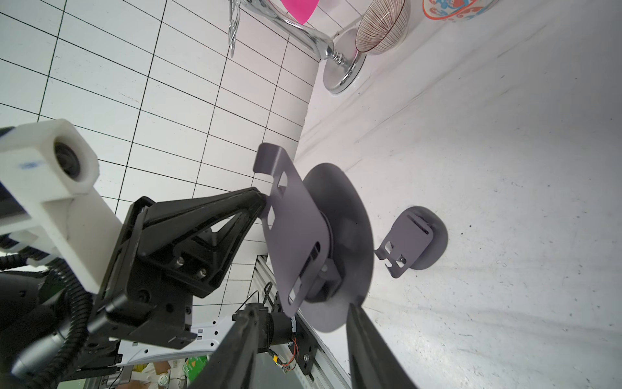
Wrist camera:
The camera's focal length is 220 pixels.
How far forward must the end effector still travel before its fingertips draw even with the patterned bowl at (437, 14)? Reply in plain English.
About 35.3 centimetres along the axis.

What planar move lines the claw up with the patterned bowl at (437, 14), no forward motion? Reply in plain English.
20.5 centimetres right and 17.0 centimetres up should do it.

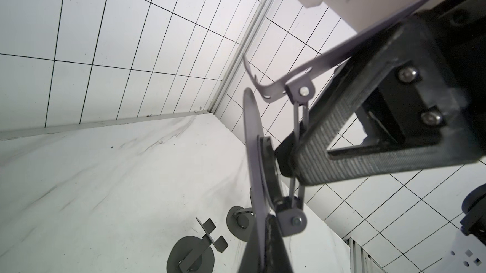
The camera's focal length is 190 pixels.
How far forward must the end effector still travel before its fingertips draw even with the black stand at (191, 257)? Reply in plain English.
About 12.1 centimetres along the axis.

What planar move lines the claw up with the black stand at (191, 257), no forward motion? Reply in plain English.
11.2 centimetres left and 25.3 centimetres down should do it.

